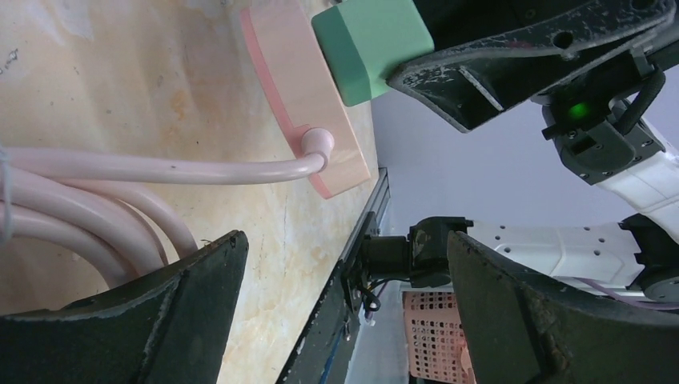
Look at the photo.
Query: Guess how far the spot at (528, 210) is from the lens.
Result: around 76.2 centimeters
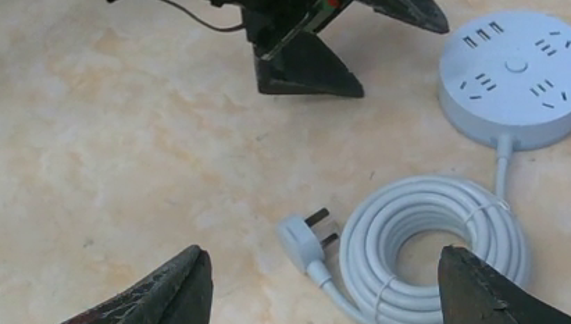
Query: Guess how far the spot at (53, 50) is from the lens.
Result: around 56.4 centimeters
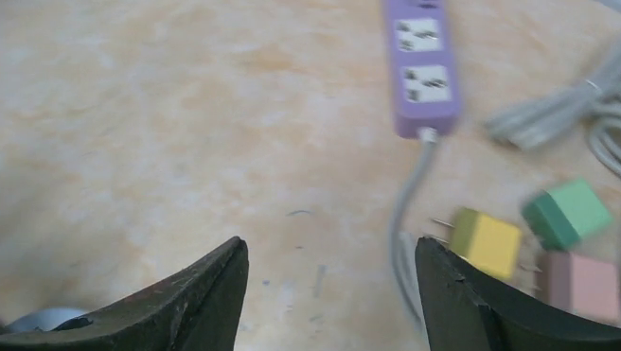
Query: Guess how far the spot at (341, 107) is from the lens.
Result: around 35.7 centimeters
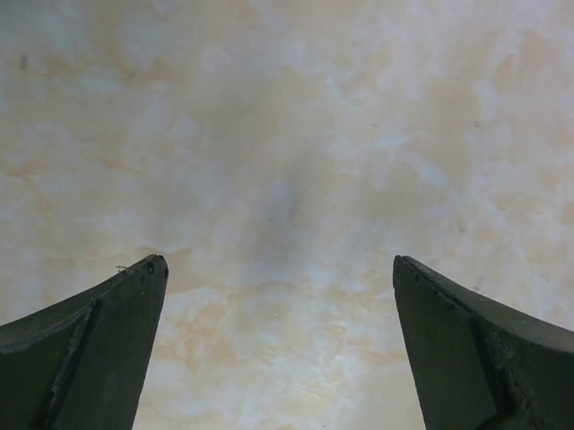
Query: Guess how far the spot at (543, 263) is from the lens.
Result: around 24.9 centimeters
